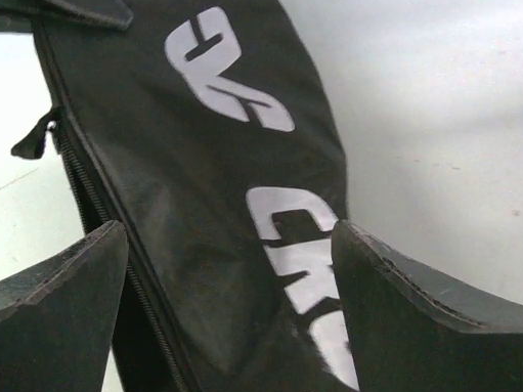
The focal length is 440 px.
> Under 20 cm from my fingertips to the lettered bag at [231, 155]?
Yes
